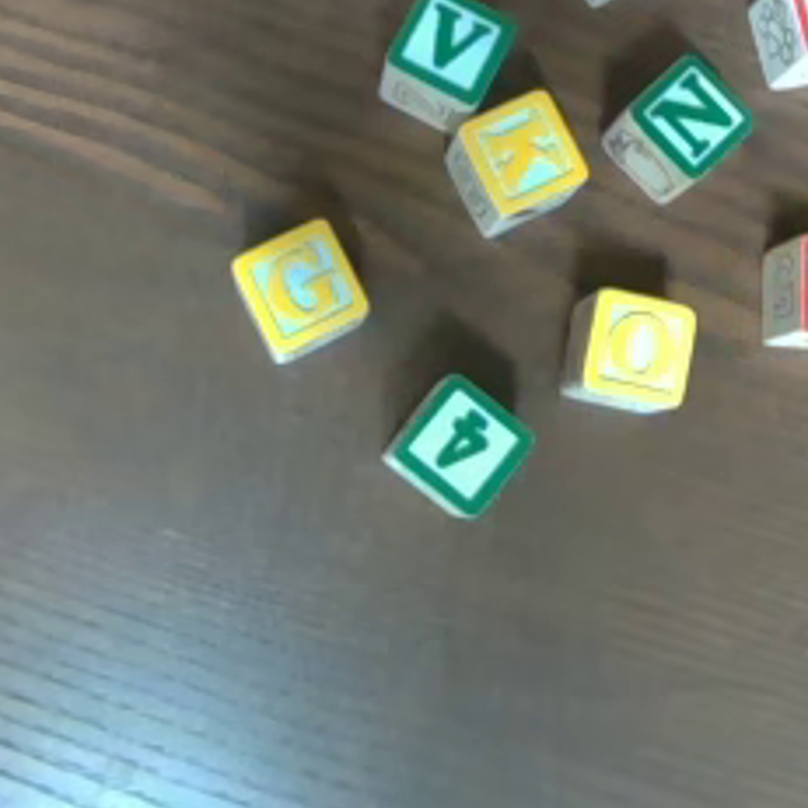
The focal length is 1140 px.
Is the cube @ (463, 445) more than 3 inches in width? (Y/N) N
